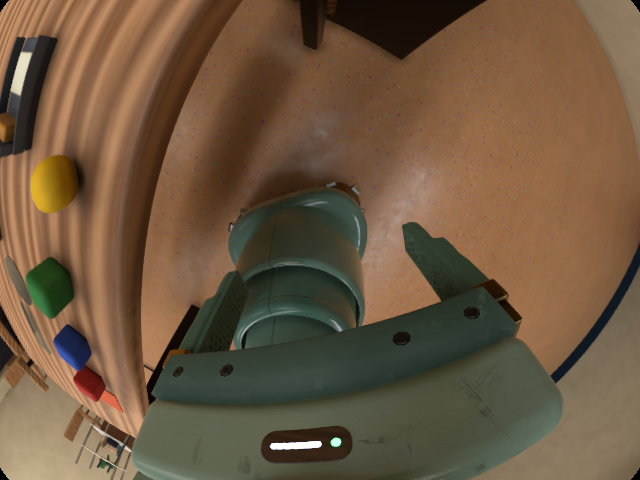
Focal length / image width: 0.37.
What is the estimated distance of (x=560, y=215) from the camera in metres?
0.989

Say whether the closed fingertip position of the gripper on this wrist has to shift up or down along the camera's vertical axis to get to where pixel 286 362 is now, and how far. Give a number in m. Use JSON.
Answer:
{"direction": "down", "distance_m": 0.019}

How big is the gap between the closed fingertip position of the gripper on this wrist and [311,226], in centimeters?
40.2

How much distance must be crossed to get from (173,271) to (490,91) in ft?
5.857

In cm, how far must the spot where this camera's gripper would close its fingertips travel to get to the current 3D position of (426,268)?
6.7

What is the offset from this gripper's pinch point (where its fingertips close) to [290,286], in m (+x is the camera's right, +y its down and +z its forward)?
(-0.053, 0.068, 0.257)

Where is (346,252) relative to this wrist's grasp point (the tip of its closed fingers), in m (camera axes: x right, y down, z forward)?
(0.060, 0.015, 0.384)

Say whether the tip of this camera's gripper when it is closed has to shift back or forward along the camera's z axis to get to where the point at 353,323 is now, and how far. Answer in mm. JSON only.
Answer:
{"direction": "forward", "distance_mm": 281}

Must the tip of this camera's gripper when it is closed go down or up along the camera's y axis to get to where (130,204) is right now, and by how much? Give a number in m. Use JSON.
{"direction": "up", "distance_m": 0.042}

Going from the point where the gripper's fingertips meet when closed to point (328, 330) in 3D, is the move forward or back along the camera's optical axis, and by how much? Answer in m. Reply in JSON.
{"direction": "forward", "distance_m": 0.237}

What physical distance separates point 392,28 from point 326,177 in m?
0.613

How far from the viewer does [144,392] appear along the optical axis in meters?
0.318

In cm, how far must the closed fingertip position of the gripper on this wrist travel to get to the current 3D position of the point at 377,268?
97.2

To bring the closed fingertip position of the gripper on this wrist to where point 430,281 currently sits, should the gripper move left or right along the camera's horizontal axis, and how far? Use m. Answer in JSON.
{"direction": "right", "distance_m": 0.055}

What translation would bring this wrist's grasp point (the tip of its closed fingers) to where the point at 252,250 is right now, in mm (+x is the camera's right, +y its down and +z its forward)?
(-151, 10, 361)

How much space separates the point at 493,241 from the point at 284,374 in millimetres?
1371

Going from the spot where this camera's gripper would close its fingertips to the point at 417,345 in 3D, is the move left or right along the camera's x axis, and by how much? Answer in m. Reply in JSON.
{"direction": "right", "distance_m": 0.023}

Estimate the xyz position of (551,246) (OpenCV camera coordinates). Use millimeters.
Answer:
(1604, 45, 1082)

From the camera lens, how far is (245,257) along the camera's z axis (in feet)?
1.686

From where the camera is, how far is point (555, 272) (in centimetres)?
118.2
